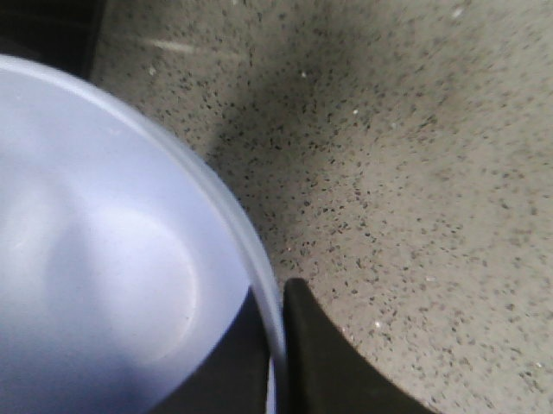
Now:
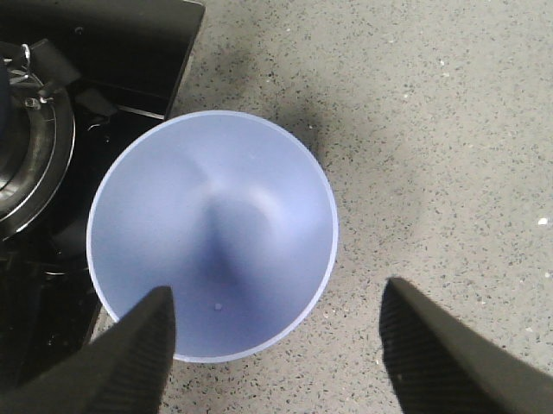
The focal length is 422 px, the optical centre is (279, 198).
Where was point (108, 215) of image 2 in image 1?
out of view
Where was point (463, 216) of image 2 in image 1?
[546, 212]
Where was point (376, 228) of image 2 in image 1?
[406, 232]
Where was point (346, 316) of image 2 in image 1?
hidden
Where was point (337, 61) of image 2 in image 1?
out of view
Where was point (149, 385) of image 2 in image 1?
on the gripper
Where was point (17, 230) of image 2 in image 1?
out of view
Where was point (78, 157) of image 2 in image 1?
out of view
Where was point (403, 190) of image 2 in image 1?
[450, 171]
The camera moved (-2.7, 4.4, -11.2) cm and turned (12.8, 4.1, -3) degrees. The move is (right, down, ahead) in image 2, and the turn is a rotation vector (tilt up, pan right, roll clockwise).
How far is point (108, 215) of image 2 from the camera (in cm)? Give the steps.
Same point in image 1: out of view, so can't triangulate
Depth ≈ 26.5 cm
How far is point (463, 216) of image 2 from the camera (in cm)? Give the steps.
Same point in image 1: (546, 212)
Lens distortion: small
With the camera's turn undone = (546, 212) rotated by (-12.8, -4.1, 3) degrees = (511, 319)
Disparity in y = 319 - 216 = 103 px
Pixels from centre = 319 - 198 = 121 px
Depth = (focal length × move down - pixels from centre × move ahead) / disparity = (422 × 4.4 - 121 × (-11.2)) / 103 = (1856.8 - (-1355.2)) / 103 = 3212 / 103 = 31.2 cm
